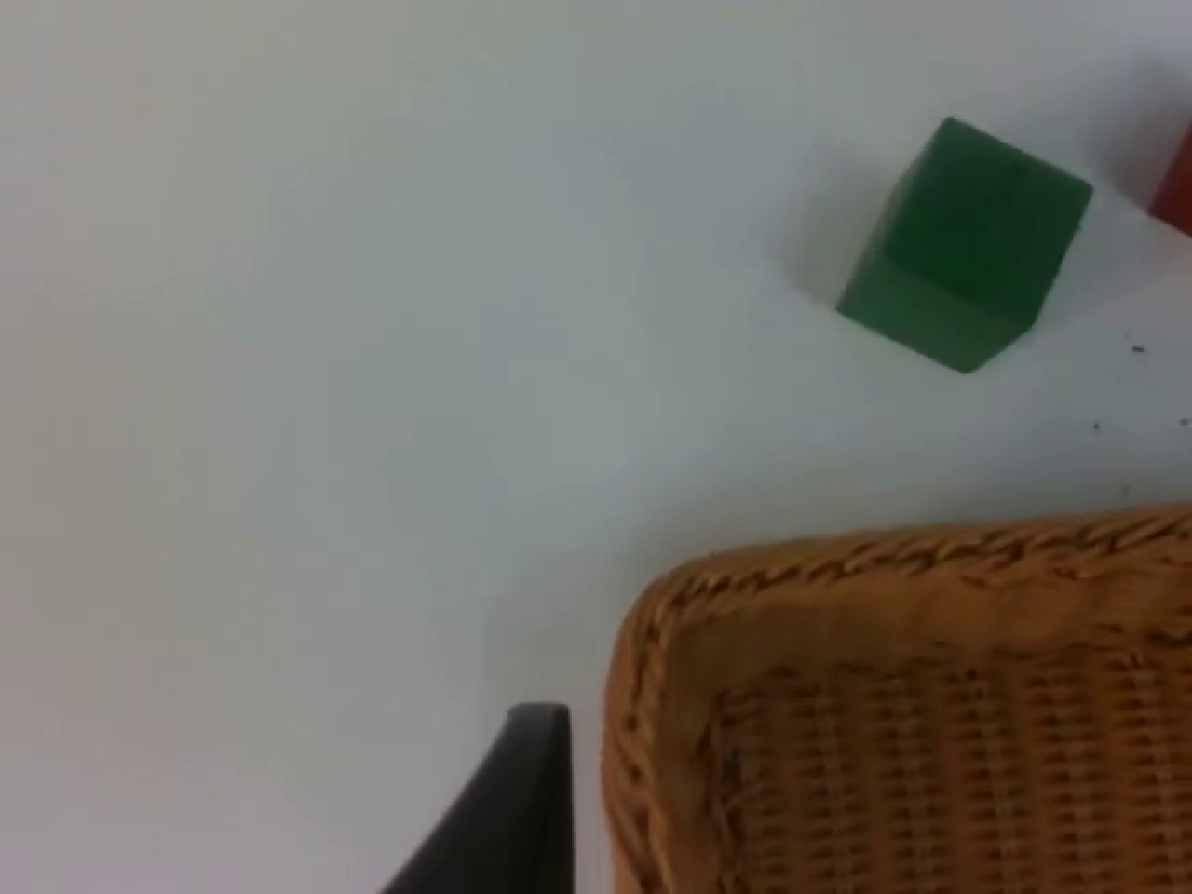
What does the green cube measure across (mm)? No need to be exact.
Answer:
50 mm.
